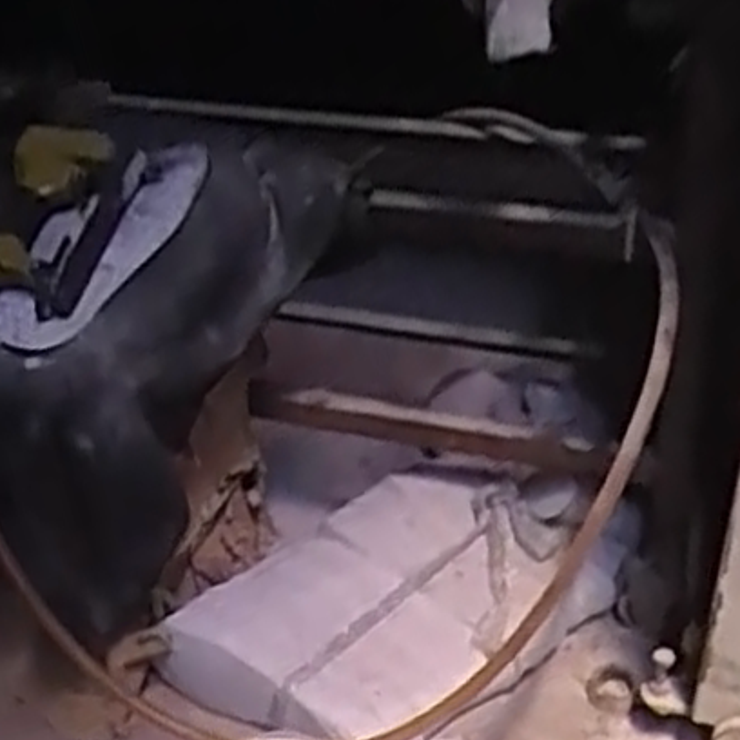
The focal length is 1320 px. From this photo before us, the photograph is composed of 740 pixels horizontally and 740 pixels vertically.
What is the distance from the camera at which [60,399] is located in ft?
3.450

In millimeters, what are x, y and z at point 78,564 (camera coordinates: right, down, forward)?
(-281, 188, 1253)

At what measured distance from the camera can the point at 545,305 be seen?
64.15 inches

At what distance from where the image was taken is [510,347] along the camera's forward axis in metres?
1.447

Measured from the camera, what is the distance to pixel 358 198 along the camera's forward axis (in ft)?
3.955

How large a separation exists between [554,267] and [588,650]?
49.4 centimetres

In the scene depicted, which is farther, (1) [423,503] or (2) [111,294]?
(1) [423,503]

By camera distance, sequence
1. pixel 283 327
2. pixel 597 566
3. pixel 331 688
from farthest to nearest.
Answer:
pixel 283 327
pixel 597 566
pixel 331 688

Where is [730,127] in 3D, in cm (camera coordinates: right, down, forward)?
(27.6, -18.4, 107.0)

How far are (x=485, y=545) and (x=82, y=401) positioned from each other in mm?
446

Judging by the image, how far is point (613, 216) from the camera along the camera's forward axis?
1.151 meters

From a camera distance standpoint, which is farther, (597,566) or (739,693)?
(597,566)

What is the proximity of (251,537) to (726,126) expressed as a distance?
62.4 cm

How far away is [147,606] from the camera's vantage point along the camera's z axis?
1189 millimetres

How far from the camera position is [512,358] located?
147.5 centimetres

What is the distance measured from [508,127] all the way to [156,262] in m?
0.373

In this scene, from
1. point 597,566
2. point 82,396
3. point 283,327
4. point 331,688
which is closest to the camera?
point 82,396

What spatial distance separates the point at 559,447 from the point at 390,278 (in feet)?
1.030

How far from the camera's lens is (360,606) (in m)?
1.237

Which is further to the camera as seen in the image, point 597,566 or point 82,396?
point 597,566

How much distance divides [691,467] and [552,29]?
42.4cm

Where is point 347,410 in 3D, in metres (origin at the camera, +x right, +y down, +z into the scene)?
(-0.024, 0.043, 1.367)

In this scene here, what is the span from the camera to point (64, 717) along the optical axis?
1176 mm
